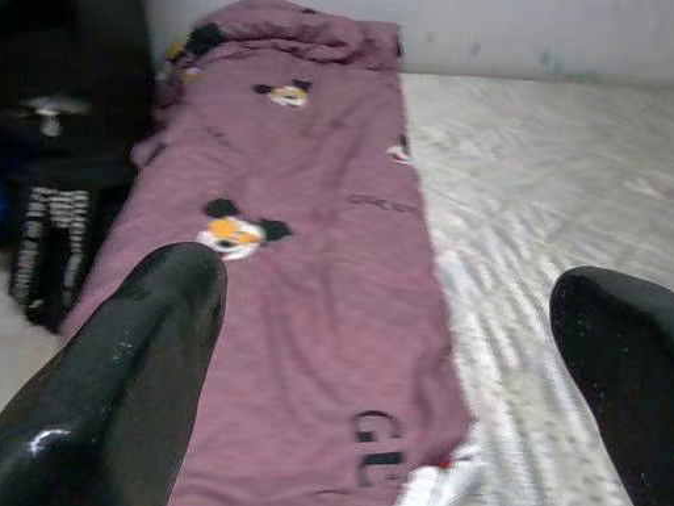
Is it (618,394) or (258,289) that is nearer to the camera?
(618,394)

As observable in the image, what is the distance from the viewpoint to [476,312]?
24.60 inches

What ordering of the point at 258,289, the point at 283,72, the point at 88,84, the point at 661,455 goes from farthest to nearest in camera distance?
the point at 283,72 → the point at 88,84 → the point at 258,289 → the point at 661,455

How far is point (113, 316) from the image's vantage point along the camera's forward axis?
72 mm

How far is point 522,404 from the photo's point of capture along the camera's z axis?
0.521 m

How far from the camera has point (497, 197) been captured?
2.744ft

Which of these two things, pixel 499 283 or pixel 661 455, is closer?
pixel 661 455

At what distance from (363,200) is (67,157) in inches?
24.17

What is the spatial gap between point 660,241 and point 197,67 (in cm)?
94.7

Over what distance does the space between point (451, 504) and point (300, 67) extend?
971 mm

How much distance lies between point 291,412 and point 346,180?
1.365 feet

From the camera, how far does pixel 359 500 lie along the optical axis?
393 mm

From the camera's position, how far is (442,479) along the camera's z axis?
15.86 inches

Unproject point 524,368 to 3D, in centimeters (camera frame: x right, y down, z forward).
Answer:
(20.0, 12.3, 55.8)

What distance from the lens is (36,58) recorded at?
921 mm

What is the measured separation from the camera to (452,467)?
41.8cm

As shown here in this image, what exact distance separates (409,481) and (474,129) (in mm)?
793

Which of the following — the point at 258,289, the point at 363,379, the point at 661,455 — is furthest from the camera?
the point at 258,289

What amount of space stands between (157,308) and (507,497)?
0.453 m

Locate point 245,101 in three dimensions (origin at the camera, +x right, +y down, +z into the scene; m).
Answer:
(-0.174, -0.284, 1.000)

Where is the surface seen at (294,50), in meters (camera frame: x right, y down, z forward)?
(-0.095, -0.451, 1.180)

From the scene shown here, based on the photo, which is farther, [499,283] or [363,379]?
[499,283]

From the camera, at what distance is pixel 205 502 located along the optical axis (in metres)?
0.407
